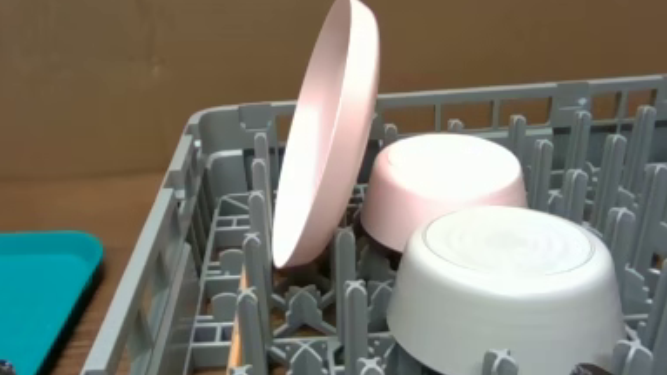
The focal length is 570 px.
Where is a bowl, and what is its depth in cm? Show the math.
Pixel: (505, 283)
Endpoints: (399, 271), (623, 327)
Size in the image = √((623 − 399)² + (327 − 271)²) = 231 px
Physical size ≈ 10.5 cm
Distance = focal length × physical size ÷ size in the image = 570 × 10.5 ÷ 231 = 25.9 cm
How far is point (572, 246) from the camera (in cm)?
26.8
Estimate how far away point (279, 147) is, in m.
0.511
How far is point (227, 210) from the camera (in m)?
0.510
